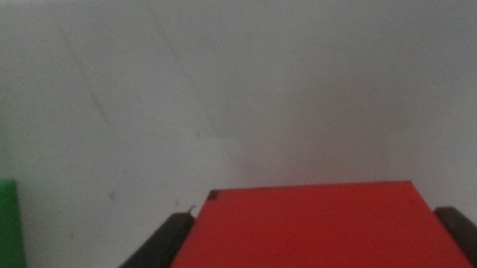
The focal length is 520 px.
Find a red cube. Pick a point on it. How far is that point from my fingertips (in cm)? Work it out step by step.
Where the fingertips would meet: pixel (320, 246), depth ~ 11.9 cm
Red cube: pixel (312, 255), depth ~ 10.8 cm
Ahead = object depth - fingertip depth = 10.8 - 11.9 = -1.1 cm
Right of the fingertips ~ -0.2 cm
Down from the fingertips ~ -0.1 cm
Straight-line distance = sqrt(ahead**2 + right**2 + down**2) = sqrt((-1.1)**2 + (-0.2)**2 + (-0.1)**2) = 1.1 cm
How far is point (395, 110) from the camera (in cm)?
14.5
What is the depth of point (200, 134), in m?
0.15
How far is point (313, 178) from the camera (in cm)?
14.7
